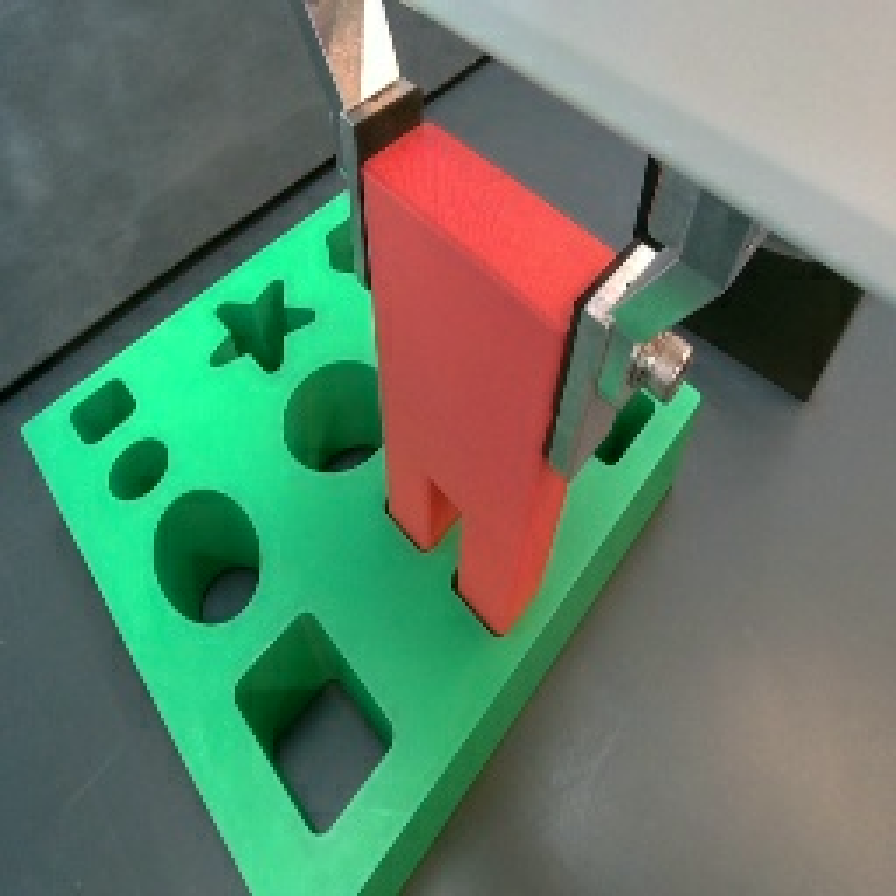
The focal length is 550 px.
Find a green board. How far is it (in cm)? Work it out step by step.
Pixel: (208, 449)
Edge pixels: (87, 382), (537, 684)
Apparent size = sqrt((537 - 87)**2 + (684 - 382)**2) = 542 px
Real size ~ 23.6 cm
Distance from the camera = focal length * real size / apparent size = 550 * 23.6 / 542 = 23.9 cm
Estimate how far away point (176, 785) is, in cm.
22.7
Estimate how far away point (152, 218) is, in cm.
38.7
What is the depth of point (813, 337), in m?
0.288
